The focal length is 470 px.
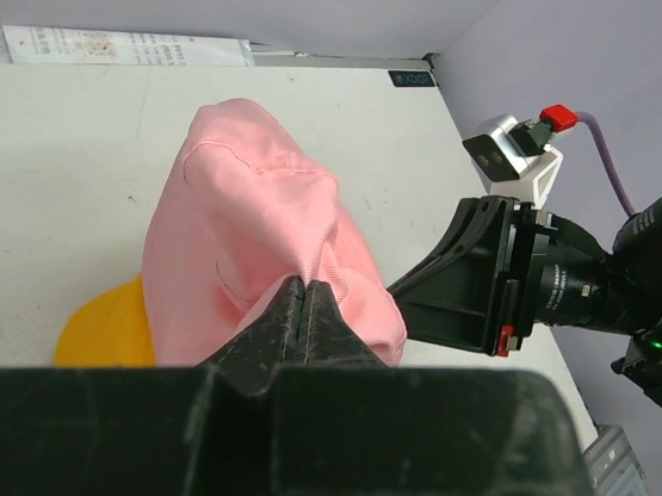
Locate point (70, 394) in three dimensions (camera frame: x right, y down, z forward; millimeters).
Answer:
(-19, 11, 34)

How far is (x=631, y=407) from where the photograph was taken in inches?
30.85

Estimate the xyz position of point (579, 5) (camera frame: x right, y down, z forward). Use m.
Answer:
(0.383, -0.375, 0.712)

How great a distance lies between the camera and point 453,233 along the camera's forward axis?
0.327m

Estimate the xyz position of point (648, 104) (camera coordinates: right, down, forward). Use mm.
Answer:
(459, -208, 670)

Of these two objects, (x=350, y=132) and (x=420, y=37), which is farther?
(x=420, y=37)

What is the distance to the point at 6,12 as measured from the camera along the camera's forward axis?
19.05 inches

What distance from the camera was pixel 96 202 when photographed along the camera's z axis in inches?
18.85

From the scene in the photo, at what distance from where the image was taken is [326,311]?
4.44 inches

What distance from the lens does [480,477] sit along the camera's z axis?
0.099 ft

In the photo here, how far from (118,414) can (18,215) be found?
1.626 ft

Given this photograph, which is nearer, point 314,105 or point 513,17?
point 314,105

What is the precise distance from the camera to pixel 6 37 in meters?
0.493

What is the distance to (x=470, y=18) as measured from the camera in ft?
2.734

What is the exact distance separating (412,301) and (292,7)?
510mm

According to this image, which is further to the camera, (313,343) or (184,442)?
(313,343)

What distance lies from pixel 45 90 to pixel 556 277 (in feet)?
1.715

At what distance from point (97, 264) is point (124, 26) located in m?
0.306

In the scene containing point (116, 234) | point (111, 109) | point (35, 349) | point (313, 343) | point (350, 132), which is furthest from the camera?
point (350, 132)

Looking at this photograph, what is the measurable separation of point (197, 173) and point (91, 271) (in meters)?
0.343

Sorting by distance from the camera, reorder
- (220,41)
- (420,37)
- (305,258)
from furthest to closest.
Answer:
(420,37) → (220,41) → (305,258)

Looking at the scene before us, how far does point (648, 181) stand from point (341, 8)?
0.521 m

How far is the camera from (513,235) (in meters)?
0.299
